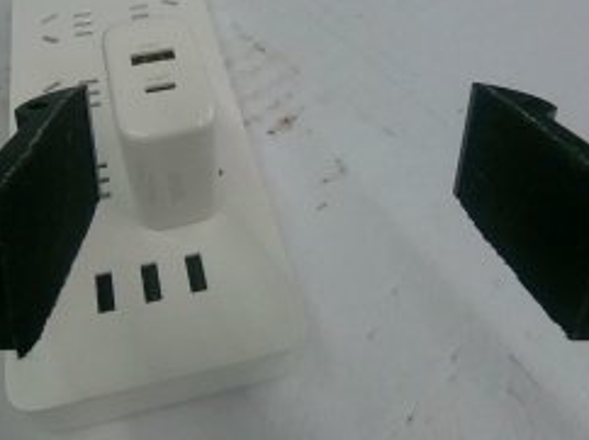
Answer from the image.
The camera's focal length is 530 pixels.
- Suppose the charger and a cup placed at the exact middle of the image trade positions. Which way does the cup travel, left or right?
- Left.
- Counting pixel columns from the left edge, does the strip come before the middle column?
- Yes.
